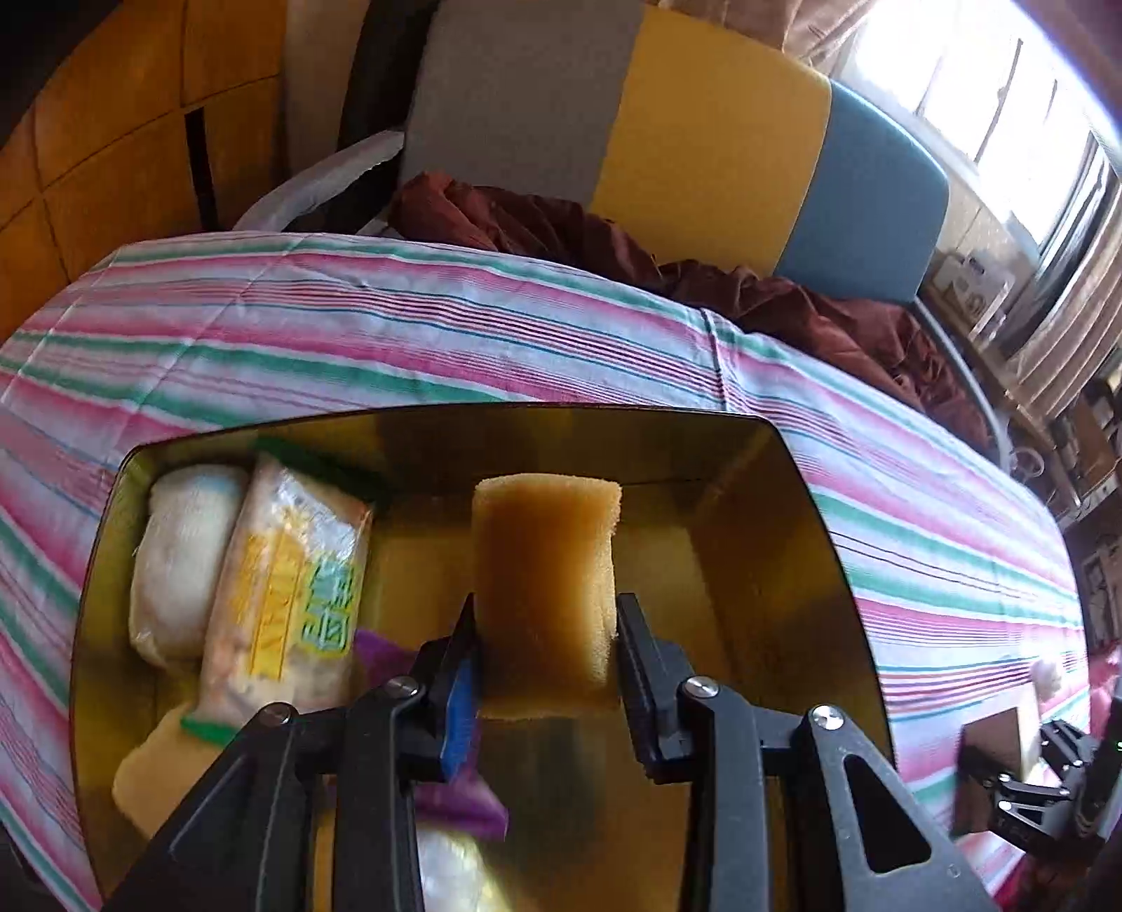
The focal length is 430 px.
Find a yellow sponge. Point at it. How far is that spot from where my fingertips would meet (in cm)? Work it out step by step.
Where the fingertips would meet: at (550, 601), depth ≈ 13.1 cm
Yellow sponge: at (539, 530), depth ≈ 9.4 cm
Forward = object depth − fingertip depth = 9.4 − 13.1 = -3.7 cm
Right of the fingertips ≈ -0.2 cm
Down from the fingertips ≈ -2.6 cm
Total distance = √(forward² + right² + down²) = √((-3.7)² + (-0.2)² + (-2.6)²) = 4.5 cm
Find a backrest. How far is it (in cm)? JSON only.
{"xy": [730, 156], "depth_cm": 53.9}
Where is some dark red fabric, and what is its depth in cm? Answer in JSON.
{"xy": [878, 343], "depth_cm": 40.4}
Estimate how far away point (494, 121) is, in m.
0.55
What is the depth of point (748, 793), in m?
0.04
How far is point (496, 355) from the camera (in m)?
0.23
